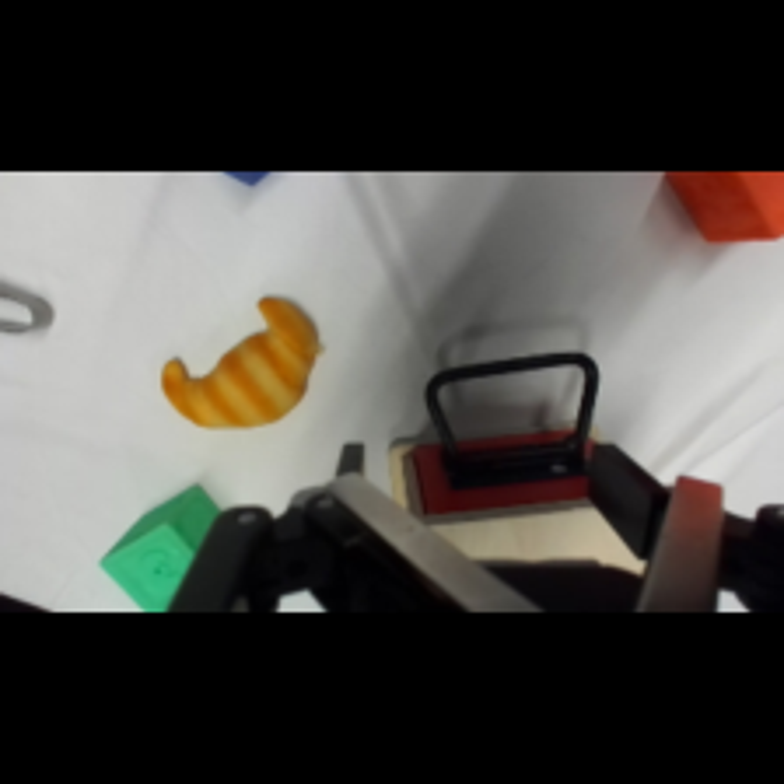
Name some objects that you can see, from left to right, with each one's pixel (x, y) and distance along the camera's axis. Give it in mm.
- gray metal ring: [40, 309]; 277 mm
- green block: [155, 554]; 280 mm
- toy croissant: [264, 376]; 272 mm
- red block: [439, 495]; 251 mm
- red block: [722, 204]; 250 mm

